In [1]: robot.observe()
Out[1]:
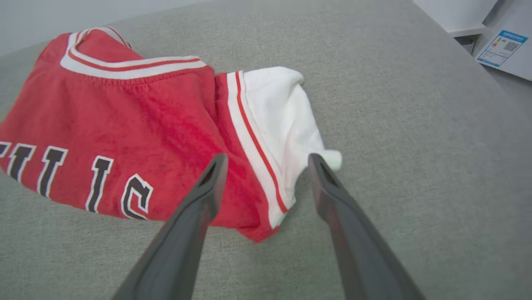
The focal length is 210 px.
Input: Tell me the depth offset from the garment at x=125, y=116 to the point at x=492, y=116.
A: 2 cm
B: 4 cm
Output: B
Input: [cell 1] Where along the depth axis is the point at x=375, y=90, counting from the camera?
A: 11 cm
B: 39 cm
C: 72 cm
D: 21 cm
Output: D
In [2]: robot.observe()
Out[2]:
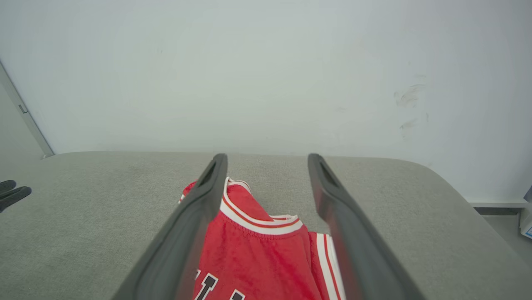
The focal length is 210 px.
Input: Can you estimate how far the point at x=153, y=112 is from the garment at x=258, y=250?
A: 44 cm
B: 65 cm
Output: B
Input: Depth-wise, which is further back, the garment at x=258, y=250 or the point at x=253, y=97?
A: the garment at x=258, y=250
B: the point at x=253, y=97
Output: B
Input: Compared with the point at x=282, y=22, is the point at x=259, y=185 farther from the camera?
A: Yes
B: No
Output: B
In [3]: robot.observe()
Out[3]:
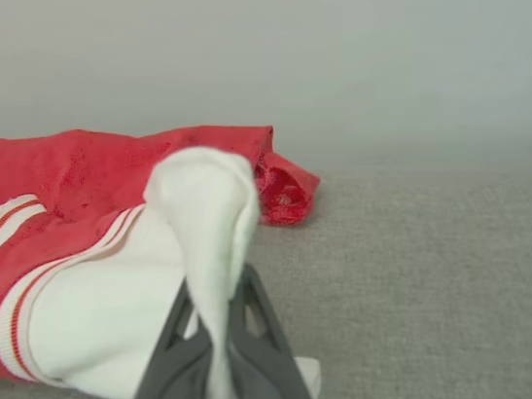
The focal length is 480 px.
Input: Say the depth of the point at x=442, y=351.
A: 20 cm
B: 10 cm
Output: A
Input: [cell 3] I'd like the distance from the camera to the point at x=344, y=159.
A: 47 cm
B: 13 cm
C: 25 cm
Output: A
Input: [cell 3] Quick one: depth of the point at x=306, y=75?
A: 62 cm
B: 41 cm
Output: B
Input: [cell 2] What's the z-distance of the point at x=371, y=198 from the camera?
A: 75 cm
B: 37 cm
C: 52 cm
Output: B
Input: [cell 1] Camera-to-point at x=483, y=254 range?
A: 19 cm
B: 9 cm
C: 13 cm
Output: C
